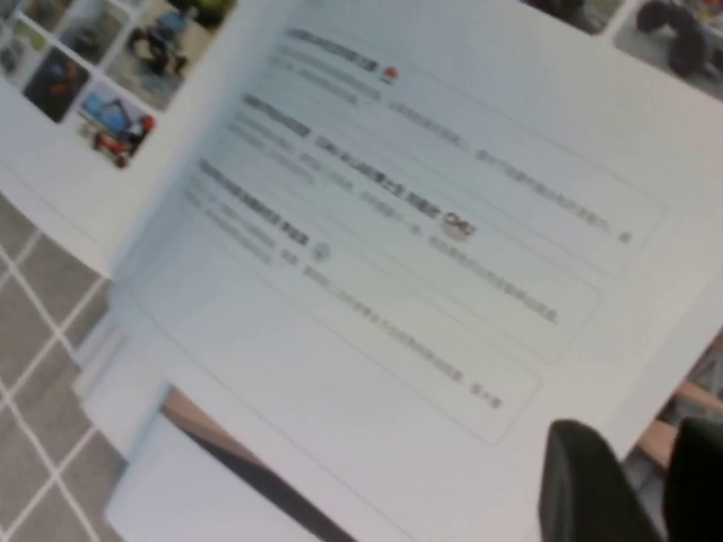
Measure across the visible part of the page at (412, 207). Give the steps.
Real size: about 19.6 cm
Edges: (248, 85), (666, 397)
Size in pixels = sqrt((666 - 248)^2 + (397 - 85)^2) = 522 px
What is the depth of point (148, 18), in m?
0.317
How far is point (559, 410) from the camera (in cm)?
21.0
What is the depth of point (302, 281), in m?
0.245
